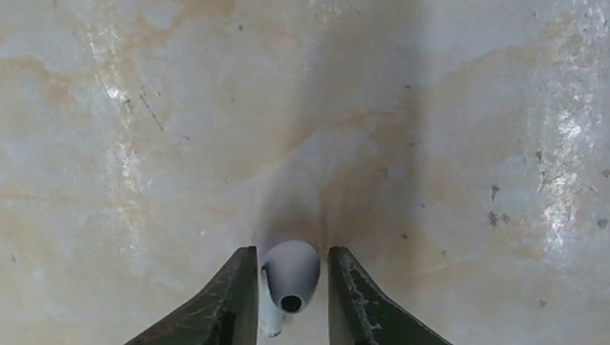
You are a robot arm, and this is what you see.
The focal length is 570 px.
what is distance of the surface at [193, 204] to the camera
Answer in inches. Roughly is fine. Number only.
6

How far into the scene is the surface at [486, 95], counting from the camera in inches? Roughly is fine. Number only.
5

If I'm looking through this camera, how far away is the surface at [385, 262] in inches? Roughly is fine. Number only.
6

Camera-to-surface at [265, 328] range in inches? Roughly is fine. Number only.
6

